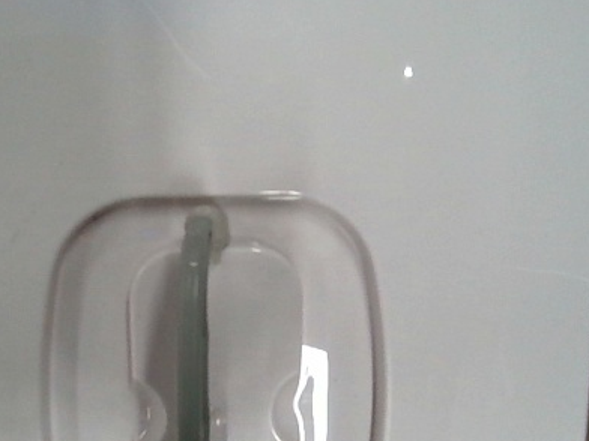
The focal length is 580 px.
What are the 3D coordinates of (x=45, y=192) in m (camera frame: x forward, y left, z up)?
(0.229, 0.101, 0.011)

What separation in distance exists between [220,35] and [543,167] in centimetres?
15.2

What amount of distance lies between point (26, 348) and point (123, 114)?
10.4 cm

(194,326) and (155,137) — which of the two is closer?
(194,326)

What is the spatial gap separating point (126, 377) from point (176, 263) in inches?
2.05

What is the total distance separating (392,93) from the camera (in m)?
0.253

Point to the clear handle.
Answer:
(194, 362)

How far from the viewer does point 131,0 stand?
0.755 feet

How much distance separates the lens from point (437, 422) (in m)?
0.262

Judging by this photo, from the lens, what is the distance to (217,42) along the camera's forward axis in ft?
0.778

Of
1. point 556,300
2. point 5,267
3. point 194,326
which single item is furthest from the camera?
point 556,300

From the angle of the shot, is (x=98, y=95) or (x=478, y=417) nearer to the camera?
(x=98, y=95)

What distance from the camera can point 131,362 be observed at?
229mm

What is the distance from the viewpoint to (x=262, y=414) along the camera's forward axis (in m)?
0.238

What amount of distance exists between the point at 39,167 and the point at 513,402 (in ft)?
0.765

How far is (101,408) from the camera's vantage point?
229 mm

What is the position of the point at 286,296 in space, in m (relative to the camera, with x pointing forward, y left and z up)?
(0.241, 0.004, -0.032)

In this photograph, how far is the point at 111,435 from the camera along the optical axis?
0.750 ft
